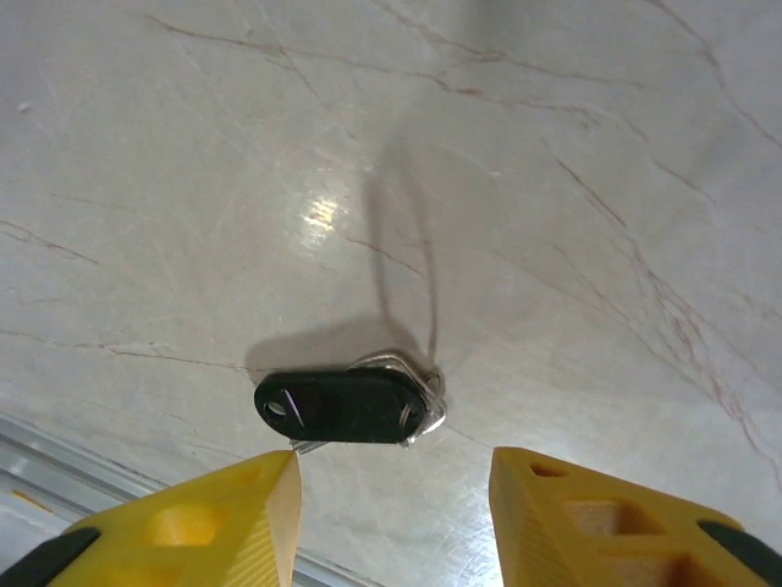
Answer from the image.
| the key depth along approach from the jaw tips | 25 mm |
